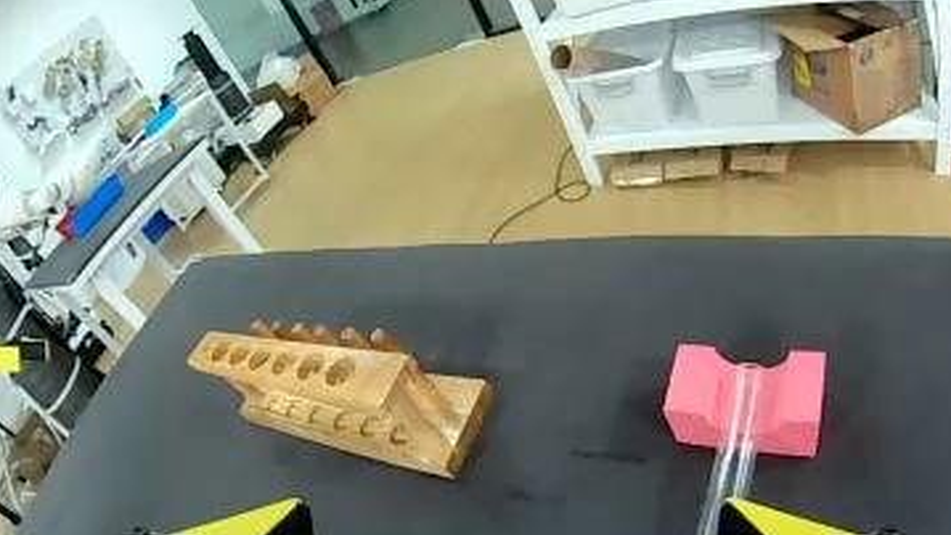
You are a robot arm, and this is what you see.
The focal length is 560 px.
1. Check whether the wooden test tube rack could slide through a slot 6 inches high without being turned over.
yes
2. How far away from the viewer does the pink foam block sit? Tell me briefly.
Around 10.8 inches.
